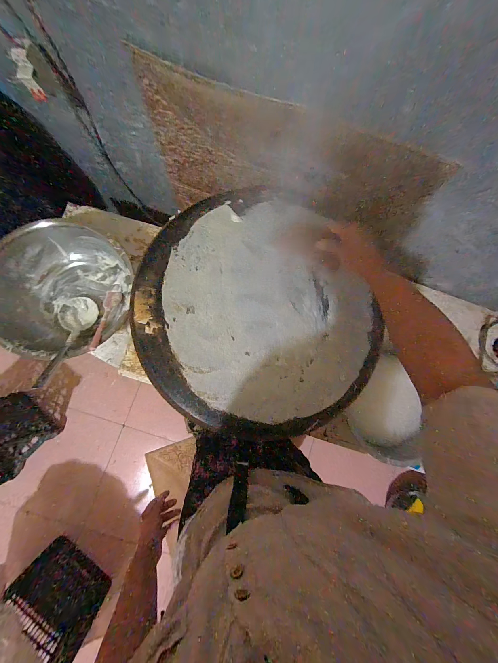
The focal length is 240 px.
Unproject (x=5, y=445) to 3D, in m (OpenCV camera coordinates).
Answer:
(-1.129, 0.530, 1.096)

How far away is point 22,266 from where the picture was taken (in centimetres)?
68.3

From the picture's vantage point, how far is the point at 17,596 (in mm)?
928

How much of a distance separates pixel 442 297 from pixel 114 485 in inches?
69.01

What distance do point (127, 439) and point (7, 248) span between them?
39.65 inches

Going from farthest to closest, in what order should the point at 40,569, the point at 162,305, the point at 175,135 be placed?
the point at 40,569 → the point at 175,135 → the point at 162,305

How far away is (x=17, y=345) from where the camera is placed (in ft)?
2.056

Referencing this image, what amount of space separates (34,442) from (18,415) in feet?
0.570

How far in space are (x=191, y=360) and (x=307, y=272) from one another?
313 mm

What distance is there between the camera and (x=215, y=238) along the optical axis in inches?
20.00

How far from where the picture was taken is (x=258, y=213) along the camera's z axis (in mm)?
523

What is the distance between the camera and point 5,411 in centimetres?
109.2

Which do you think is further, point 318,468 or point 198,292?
point 318,468

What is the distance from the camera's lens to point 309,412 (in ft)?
1.582

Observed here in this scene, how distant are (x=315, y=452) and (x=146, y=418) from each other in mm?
907

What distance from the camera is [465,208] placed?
58.2 centimetres

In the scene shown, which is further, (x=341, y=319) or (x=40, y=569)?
(x=40, y=569)

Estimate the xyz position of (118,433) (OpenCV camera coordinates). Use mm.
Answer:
(-693, 541, 1255)

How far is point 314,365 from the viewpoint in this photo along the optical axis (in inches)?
19.48

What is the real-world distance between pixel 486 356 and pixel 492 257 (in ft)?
1.343

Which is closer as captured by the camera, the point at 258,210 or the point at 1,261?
the point at 258,210

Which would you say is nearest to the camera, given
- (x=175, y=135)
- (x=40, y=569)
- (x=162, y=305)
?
(x=162, y=305)

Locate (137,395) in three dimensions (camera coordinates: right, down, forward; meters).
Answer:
(-0.599, 0.347, 1.274)
